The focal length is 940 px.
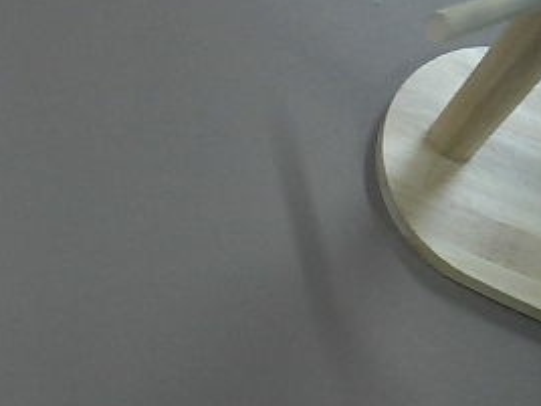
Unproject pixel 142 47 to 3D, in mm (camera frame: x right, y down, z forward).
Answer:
(-61, -74, 445)

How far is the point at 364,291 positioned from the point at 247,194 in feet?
0.223

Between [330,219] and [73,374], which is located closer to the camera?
[73,374]

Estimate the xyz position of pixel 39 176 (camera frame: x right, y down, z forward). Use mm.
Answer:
(-101, -11, 409)

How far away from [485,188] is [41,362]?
0.705 ft

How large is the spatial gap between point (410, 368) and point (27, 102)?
0.680 feet

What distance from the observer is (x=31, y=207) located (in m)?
0.402

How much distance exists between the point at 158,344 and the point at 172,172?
8.0 cm

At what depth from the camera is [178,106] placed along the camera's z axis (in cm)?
43.6

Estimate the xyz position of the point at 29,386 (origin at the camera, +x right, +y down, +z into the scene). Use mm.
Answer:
(-96, 73, 372)

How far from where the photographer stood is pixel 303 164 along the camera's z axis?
437 millimetres

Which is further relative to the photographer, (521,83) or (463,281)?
(463,281)

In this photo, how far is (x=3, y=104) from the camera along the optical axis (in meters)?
0.419

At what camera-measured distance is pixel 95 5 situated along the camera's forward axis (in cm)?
45.0

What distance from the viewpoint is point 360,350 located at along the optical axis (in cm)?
40.6

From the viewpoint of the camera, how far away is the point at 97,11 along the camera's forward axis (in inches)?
17.65

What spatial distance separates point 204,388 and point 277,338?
0.126 ft

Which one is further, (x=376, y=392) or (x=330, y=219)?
(x=330, y=219)

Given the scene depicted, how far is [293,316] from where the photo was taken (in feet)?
1.332

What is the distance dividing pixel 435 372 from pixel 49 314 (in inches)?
6.55

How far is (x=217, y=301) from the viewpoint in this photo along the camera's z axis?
40.2cm
